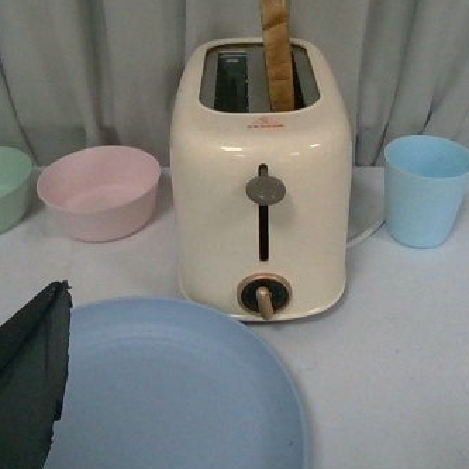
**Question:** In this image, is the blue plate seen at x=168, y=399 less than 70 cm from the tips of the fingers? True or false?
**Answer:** True.

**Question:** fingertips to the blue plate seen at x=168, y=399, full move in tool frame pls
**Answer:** 5.1 cm to the left, 25.8 cm down, 16.8 cm forward.

